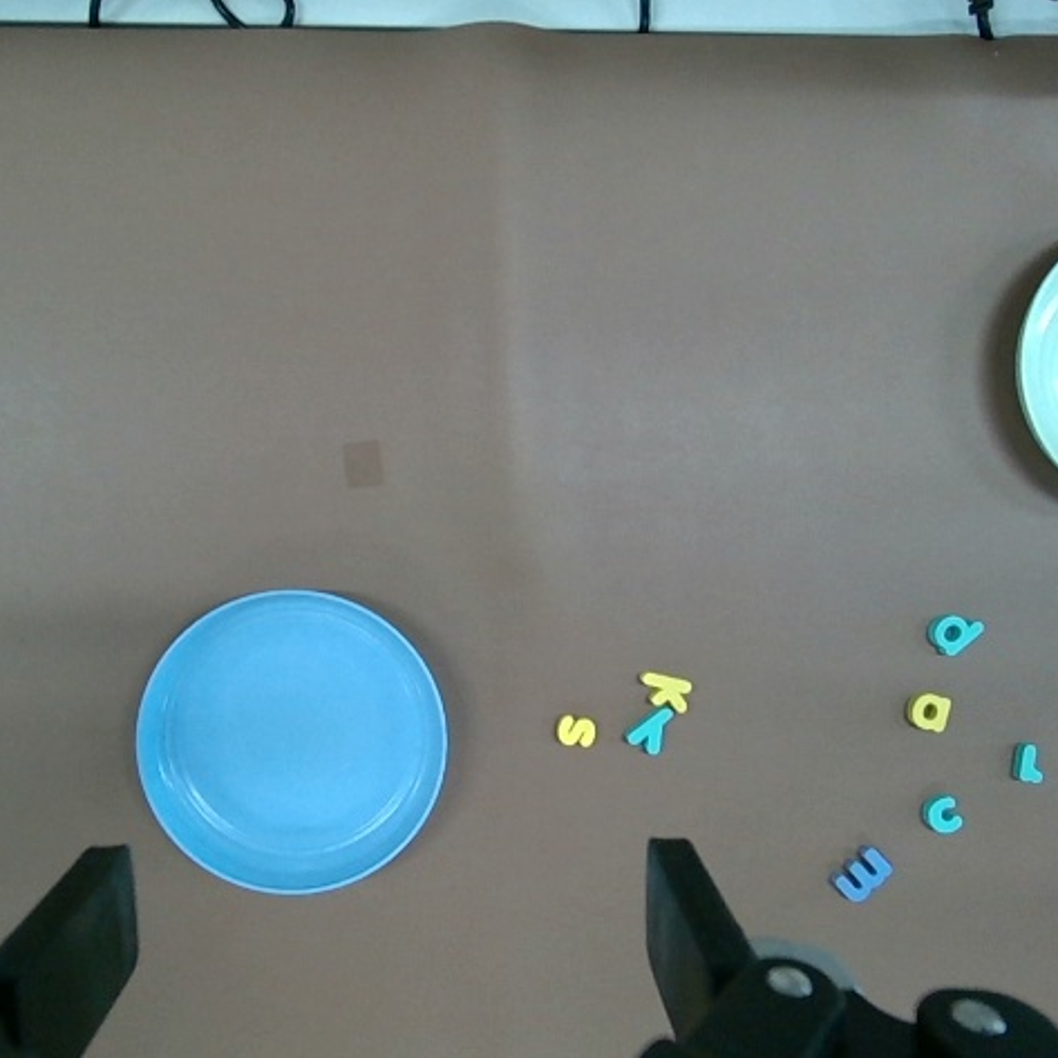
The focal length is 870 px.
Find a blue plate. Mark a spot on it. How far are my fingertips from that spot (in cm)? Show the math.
Where the fingertips would meet: at (395, 858), depth: about 16.4 cm
Blue plate: at (291, 739), depth: about 57.2 cm
Ahead = object depth - fingertip depth = 57.2 - 16.4 = 40.8 cm
Right of the fingertips: about -9.4 cm
Down from the fingertips: about 7.5 cm
Total distance = sqrt(ahead^2 + right^2 + down^2) = sqrt(40.8^2 + (-9.4)^2 + 7.5^2) = 42.5 cm
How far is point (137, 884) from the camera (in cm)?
57.8
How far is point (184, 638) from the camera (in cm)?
55.1
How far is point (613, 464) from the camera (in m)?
0.58
